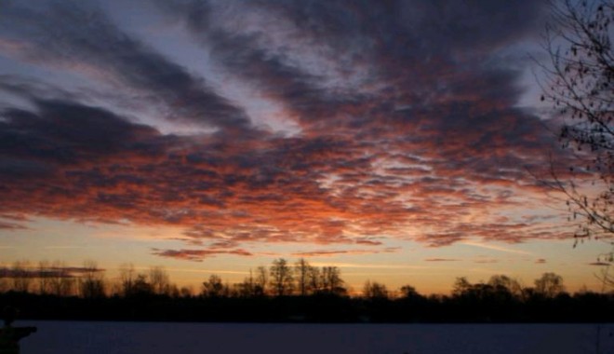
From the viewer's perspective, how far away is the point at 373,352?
217 feet

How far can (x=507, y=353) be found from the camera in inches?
2785

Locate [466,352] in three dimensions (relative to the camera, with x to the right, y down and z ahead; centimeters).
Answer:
(1786, 1963, 7244)

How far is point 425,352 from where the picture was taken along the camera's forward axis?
66438 millimetres

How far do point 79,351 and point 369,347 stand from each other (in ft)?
104

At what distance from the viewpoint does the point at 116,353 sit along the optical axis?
65.8 meters

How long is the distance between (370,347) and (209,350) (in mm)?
19016

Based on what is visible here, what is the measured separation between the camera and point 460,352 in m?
71.0

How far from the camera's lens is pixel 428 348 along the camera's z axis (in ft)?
243

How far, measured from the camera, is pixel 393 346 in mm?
77875

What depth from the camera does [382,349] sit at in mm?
70938

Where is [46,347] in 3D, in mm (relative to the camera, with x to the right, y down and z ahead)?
(-28852, 18772, 71562)

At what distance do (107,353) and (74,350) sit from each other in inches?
168

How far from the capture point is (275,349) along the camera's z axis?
73.7 m

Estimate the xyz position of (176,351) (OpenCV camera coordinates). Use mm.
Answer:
(-13909, 18562, 68875)
